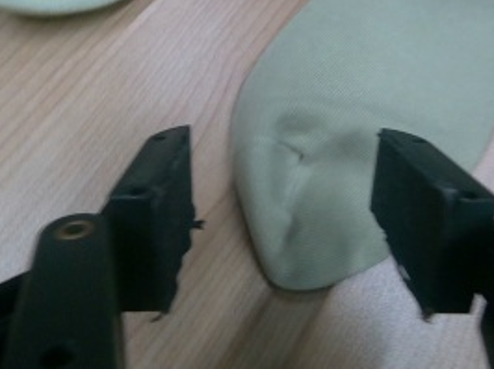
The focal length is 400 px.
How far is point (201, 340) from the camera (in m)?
0.106
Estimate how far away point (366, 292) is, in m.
0.113
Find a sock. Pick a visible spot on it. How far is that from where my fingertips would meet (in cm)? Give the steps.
Where the fingertips would meet: at (283, 169), depth ≈ 11.2 cm
Sock: at (402, 52), depth ≈ 14.2 cm
Forward = object depth − fingertip depth = 14.2 − 11.2 = 3.0 cm
Right of the fingertips ≈ 4.5 cm
Down from the fingertips ≈ -4.0 cm
Straight-line distance = √(forward² + right² + down²) = √(3.0² + 4.5² + (-4.0)²) = 6.7 cm
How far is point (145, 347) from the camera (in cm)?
10.5
